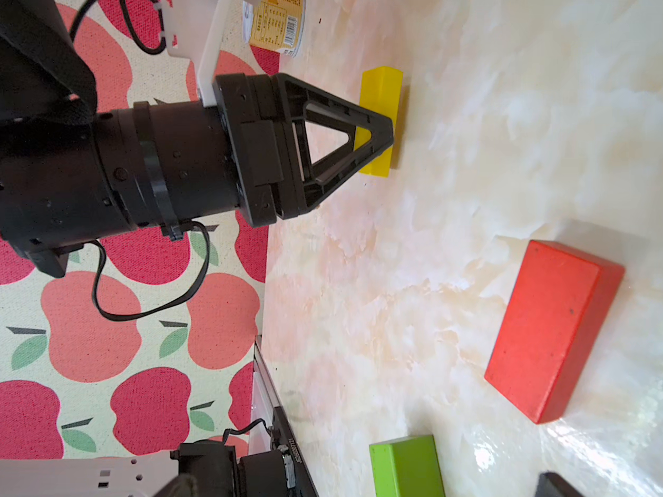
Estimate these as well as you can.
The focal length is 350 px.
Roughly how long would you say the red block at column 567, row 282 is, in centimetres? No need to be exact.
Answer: about 6 cm
